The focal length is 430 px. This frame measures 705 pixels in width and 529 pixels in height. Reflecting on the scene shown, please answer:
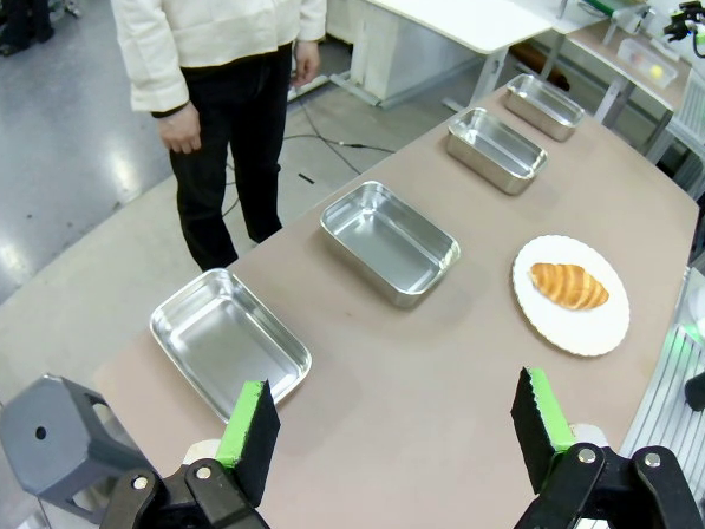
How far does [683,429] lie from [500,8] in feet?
4.866

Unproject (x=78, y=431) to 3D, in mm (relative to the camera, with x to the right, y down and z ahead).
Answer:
(-631, 378, 789)

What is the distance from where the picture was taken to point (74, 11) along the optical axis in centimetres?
278.7

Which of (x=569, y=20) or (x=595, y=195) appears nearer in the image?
(x=595, y=195)

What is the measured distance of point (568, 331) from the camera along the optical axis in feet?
1.922

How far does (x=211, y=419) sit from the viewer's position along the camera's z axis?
46.9cm

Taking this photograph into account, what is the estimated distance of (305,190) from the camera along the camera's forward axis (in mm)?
1899

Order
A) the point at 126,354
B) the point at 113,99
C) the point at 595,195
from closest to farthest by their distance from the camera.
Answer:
the point at 126,354 < the point at 595,195 < the point at 113,99

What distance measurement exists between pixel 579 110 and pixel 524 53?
222.3 cm

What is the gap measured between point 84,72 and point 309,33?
91.53 inches

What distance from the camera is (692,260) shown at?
176.3 cm

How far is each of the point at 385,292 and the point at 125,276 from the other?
1.364 m

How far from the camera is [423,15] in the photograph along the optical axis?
1.180 m

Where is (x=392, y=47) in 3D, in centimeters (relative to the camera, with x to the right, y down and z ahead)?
(20.2, -112.1, 201.7)

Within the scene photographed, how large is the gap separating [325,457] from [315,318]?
18.4 centimetres

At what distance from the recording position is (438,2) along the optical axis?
1.269 meters

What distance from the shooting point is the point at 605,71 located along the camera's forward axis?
274.1 centimetres

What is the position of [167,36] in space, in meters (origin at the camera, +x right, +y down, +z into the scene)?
(-0.330, -0.405, 0.636)

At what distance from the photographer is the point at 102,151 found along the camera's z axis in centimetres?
190.3

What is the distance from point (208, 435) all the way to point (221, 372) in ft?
0.266

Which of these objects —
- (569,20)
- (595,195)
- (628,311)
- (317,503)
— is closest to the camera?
(317,503)

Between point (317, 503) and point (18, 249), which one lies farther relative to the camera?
point (18, 249)

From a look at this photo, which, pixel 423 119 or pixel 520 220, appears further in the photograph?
pixel 423 119
